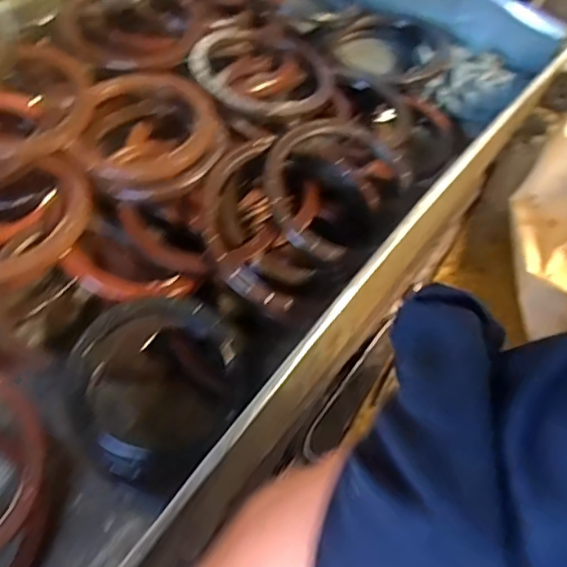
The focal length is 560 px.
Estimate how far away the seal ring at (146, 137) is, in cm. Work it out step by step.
Opposite edges: (69, 143), (223, 143)
Physical span: about 15.3 cm
Span in the image = 223 - 69 = 154 px
Depth = focal length * physical span / span in the image = 560 * 15.3 / 154 = 55.6 cm
